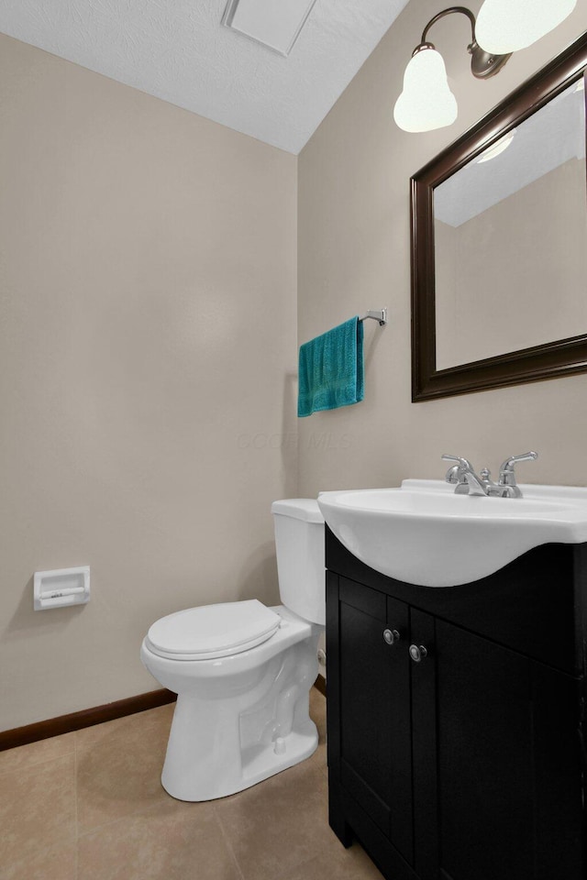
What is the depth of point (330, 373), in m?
1.654
